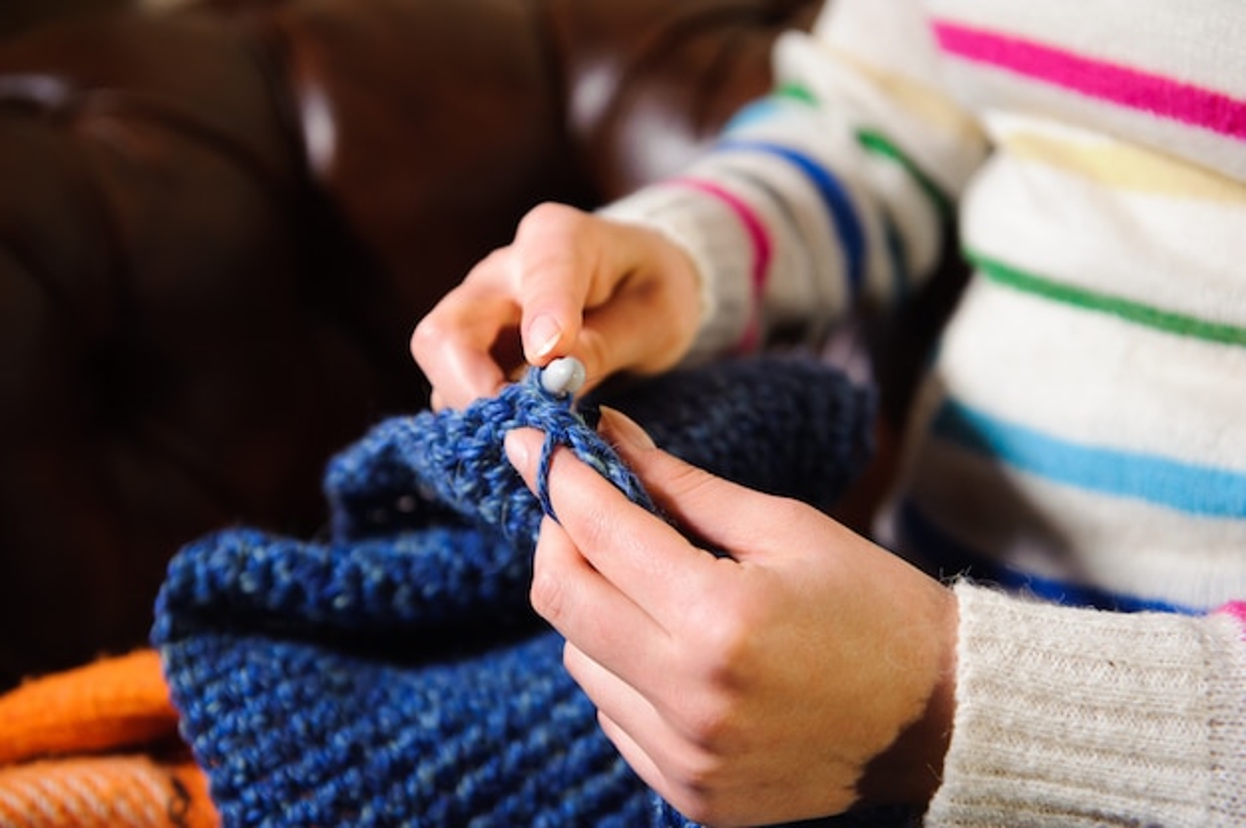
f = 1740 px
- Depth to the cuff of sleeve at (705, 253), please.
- 61.7 cm
